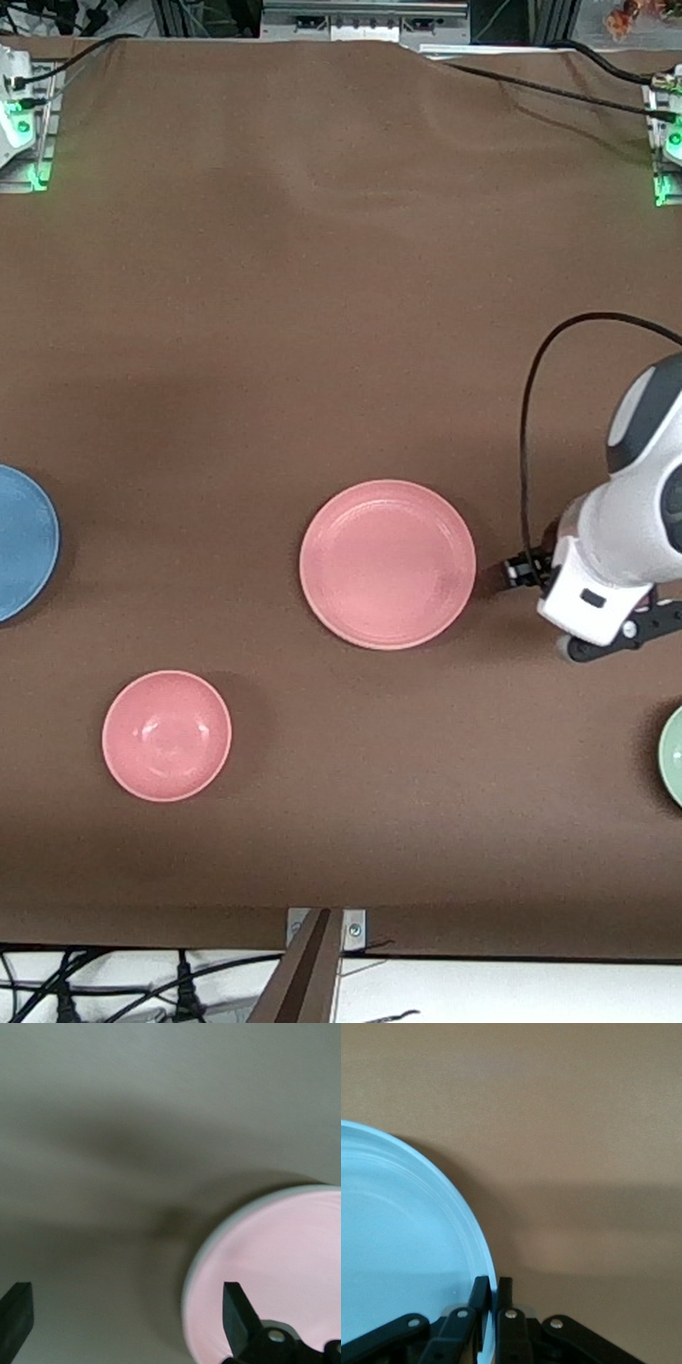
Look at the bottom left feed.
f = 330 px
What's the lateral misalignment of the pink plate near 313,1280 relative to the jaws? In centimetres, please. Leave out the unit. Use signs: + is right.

14.7

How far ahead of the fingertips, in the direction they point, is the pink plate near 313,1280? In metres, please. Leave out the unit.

0.101

